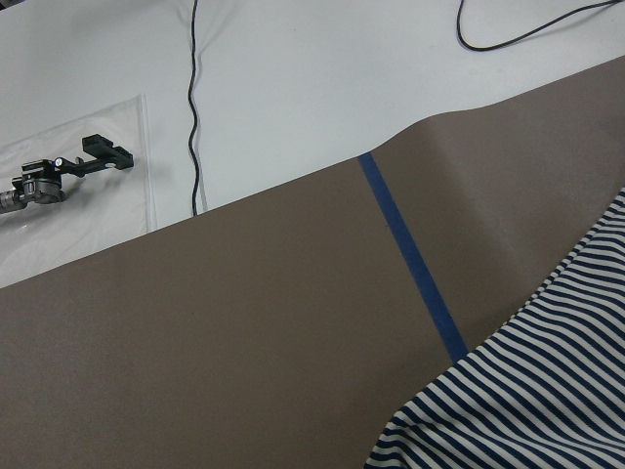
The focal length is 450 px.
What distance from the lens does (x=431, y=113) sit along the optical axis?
0.472 m

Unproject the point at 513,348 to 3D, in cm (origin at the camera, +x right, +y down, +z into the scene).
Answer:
(9.9, 5.5, 22.5)

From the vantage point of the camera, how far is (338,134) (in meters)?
0.485

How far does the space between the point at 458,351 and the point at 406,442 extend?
0.059 meters

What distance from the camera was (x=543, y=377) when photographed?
21.2 cm

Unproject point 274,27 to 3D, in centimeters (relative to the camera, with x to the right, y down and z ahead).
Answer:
(-5.0, -27.7, 60.2)

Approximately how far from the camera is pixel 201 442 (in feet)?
0.830

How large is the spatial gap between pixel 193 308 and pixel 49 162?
0.321 meters

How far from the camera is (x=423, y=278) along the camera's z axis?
0.886 feet

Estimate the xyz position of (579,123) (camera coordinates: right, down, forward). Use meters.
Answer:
(0.177, -0.075, 0.300)

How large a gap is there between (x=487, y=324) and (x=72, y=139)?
21.42 inches

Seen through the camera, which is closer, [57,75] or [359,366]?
[359,366]

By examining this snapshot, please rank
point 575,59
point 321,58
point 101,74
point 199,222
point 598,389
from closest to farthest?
point 598,389 < point 199,222 < point 575,59 < point 321,58 < point 101,74

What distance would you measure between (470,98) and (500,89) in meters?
0.031

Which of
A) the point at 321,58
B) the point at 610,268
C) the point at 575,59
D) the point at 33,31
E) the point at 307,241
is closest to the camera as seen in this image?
the point at 610,268

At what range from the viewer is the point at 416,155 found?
314mm

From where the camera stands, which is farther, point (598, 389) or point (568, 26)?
point (568, 26)

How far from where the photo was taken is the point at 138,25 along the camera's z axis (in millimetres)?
676

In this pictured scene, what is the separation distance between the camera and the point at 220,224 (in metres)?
0.325

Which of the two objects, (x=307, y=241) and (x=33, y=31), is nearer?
(x=307, y=241)

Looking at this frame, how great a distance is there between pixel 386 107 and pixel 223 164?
0.187 m

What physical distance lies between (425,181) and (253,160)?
9.43 inches

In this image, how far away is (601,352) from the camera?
0.213 m
